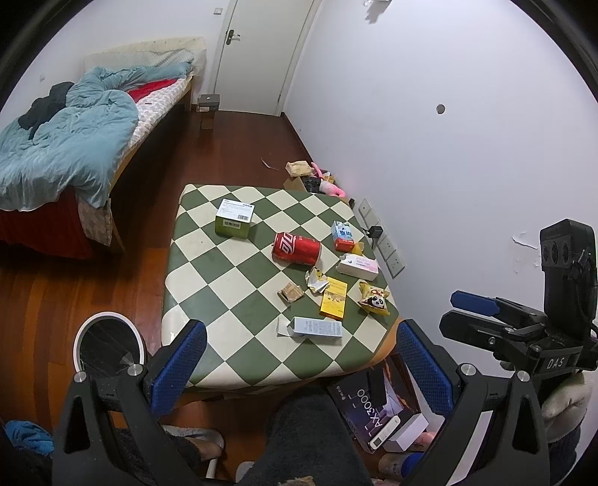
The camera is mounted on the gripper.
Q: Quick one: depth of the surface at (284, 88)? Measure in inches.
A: 85.8 inches
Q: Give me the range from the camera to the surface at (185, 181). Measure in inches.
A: 49.8 inches
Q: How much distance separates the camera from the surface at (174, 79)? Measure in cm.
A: 132.9 centimetres
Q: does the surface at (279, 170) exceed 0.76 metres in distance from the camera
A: yes
